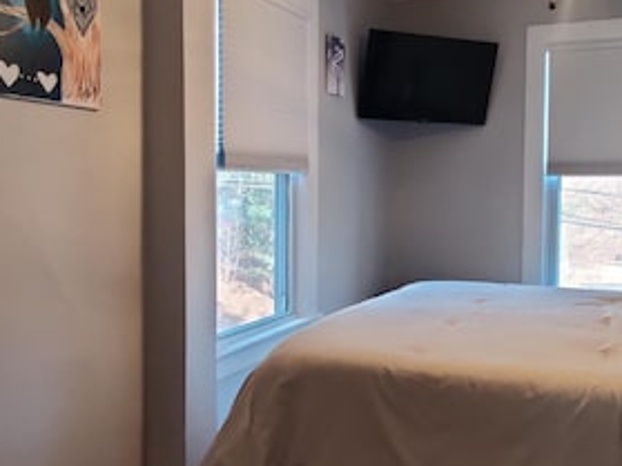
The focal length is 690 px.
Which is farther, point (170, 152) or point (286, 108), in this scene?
point (286, 108)

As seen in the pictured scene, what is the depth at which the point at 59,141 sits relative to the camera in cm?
213

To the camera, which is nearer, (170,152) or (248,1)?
(170,152)

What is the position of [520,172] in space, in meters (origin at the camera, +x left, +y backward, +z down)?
(-1.28, -4.14, -0.37)

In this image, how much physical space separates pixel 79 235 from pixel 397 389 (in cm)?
115

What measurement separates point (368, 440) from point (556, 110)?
9.76 ft

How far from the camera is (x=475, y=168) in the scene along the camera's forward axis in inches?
167

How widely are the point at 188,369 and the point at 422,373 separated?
108cm

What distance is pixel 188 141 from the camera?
2431 mm

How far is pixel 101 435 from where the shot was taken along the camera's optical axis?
234cm

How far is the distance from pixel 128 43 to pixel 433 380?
5.06 feet

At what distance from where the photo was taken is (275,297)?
3431mm

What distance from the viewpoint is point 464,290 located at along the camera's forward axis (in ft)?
9.30

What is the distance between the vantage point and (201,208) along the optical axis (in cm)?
251

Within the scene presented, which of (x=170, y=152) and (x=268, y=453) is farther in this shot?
(x=170, y=152)

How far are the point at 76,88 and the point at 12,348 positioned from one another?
80 centimetres

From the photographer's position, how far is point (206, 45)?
250 centimetres

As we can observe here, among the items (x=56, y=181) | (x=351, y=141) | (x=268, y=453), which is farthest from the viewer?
(x=351, y=141)

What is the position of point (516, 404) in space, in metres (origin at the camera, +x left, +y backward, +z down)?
(-0.47, -1.55, 0.39)

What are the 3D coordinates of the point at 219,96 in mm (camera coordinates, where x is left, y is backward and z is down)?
(362, -2782, -547)

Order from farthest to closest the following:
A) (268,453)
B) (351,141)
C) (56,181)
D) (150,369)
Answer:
(351,141) > (150,369) > (56,181) > (268,453)

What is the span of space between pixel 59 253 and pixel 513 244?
2847mm

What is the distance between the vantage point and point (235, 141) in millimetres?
2871
